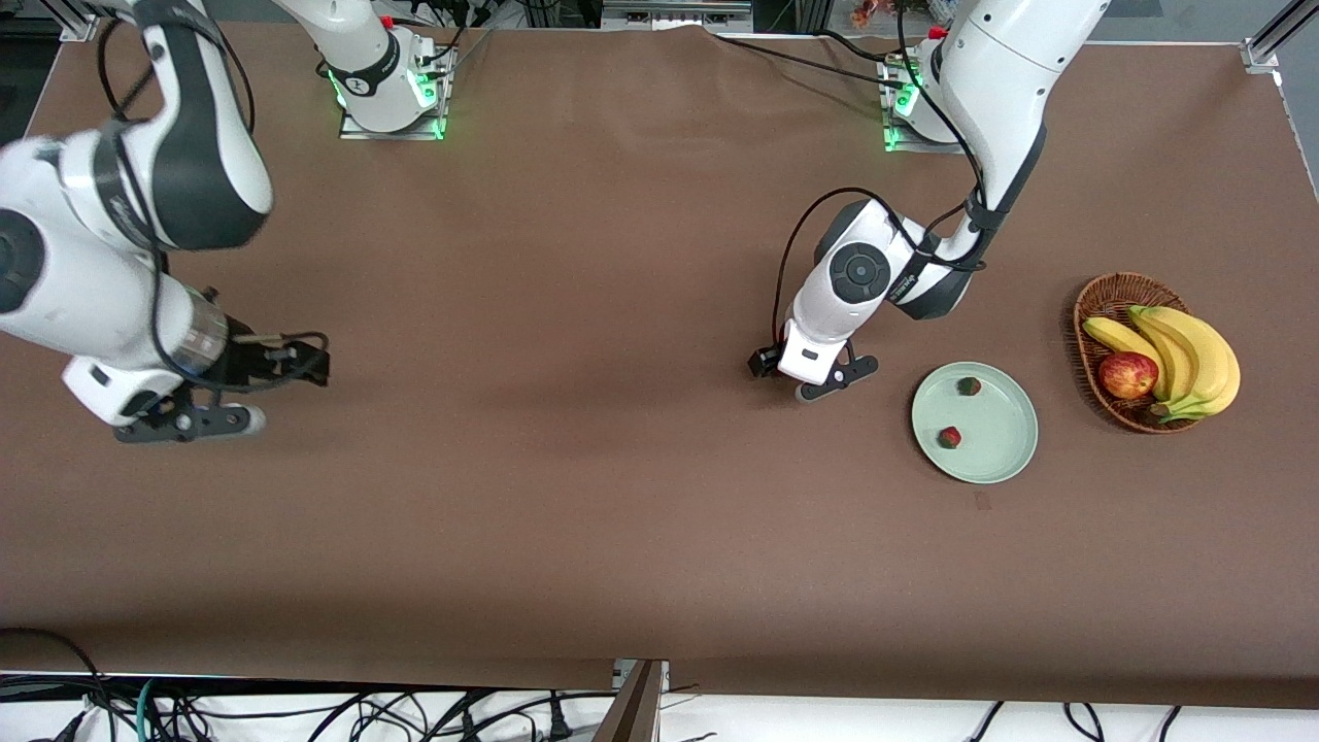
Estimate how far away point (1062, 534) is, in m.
1.02
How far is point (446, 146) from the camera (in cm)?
125.2
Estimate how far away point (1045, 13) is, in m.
0.61
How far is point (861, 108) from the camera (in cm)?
127.4
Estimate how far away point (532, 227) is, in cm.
119.7
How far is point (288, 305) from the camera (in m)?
1.15
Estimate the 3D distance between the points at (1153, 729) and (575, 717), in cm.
81.7
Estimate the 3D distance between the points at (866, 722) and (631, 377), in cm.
61.3
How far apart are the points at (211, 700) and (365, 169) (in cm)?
89.0
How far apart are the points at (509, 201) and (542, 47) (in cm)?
34.6
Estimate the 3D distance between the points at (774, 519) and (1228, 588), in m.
0.68
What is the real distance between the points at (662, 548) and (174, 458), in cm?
78.5
